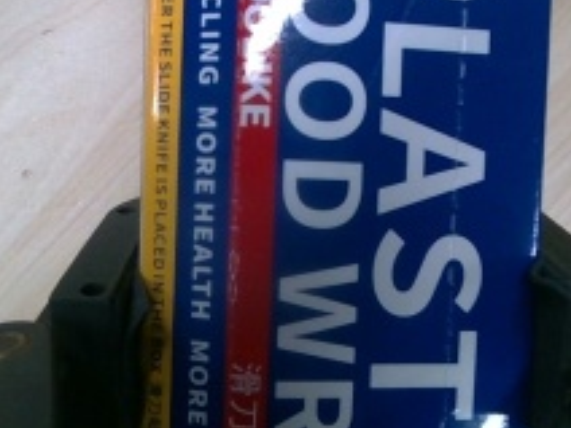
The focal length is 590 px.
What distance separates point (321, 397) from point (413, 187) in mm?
31

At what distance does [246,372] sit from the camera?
0.08 metres

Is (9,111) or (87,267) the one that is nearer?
(87,267)

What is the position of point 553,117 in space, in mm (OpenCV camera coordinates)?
(117, -43, 261)

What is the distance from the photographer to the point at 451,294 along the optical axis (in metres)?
0.08

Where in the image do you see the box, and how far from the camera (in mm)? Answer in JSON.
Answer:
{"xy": [375, 200], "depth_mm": 78}

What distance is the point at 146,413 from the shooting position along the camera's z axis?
0.254 ft

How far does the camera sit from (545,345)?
7.9 centimetres

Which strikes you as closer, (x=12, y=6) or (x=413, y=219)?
(x=413, y=219)

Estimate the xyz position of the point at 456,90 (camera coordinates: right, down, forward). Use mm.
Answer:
(23, -17, 79)

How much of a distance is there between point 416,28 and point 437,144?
0.02m

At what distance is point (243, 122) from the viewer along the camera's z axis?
7.6 centimetres

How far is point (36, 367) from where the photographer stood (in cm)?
6.2

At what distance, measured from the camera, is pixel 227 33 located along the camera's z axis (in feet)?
0.24

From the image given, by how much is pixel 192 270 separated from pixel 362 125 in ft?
0.10

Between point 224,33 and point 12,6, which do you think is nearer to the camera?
point 224,33

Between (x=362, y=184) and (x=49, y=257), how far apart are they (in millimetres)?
163

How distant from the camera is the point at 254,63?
7.5cm
